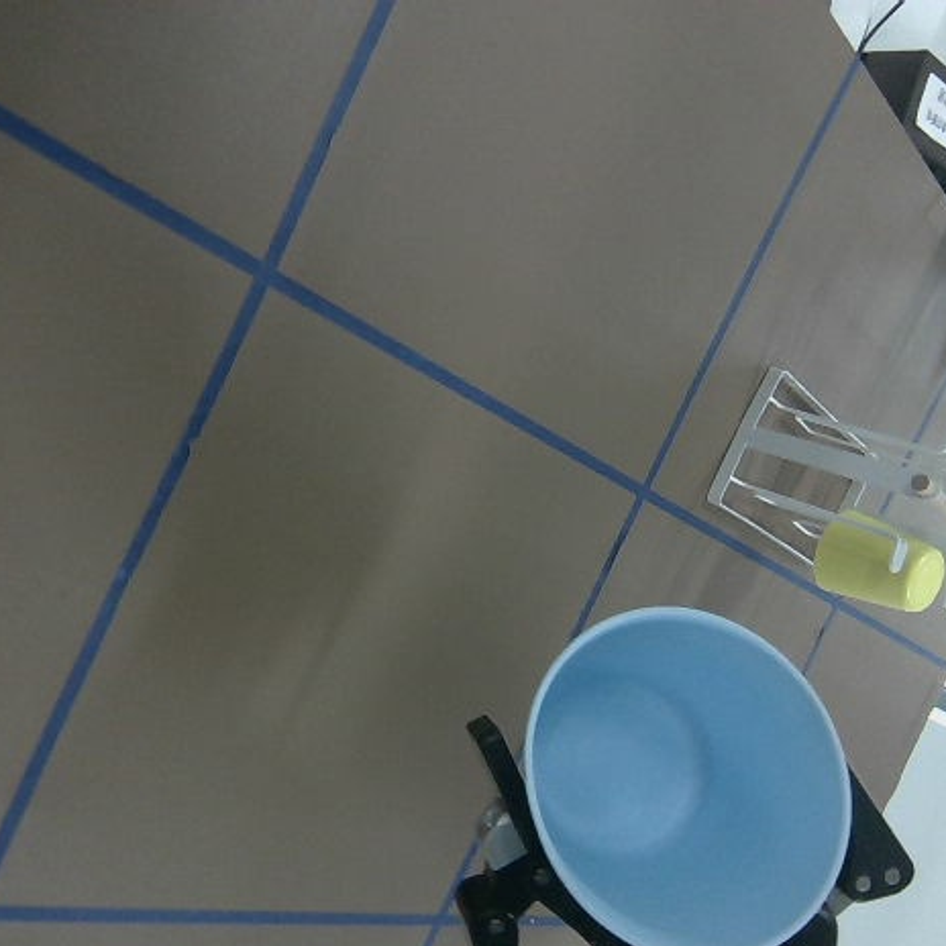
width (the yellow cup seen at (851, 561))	6.7 centimeters
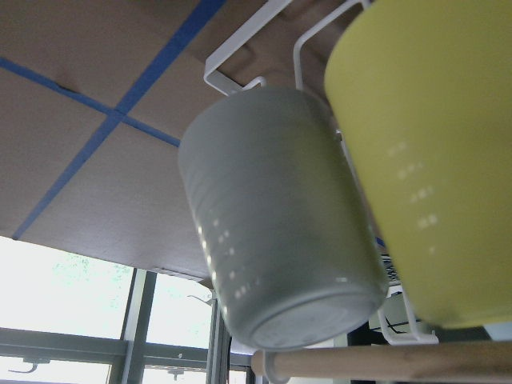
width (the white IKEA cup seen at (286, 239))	6.0 centimeters
